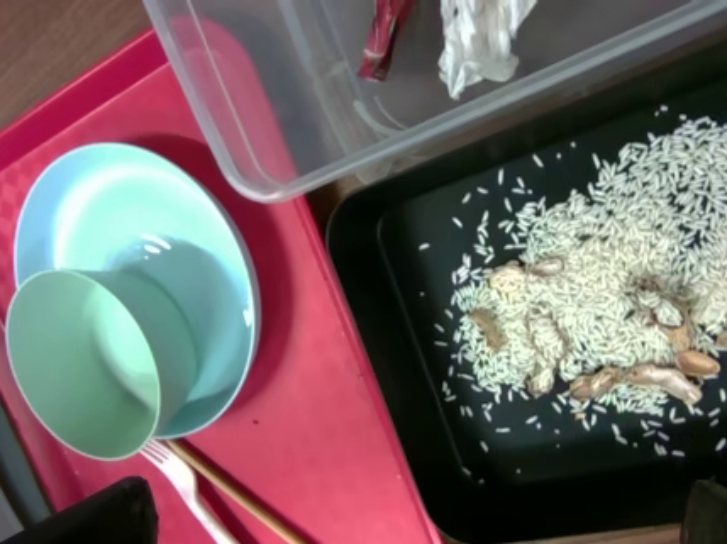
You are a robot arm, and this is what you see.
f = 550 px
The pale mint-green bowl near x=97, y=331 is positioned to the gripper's left.
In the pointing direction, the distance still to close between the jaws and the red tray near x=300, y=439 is 20.2 cm.
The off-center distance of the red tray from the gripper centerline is 7.4 cm left.
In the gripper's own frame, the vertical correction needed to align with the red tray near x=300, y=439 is 14.6 cm down.
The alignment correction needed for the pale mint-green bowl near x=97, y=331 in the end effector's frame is 21.7 cm left and 9.8 cm down.
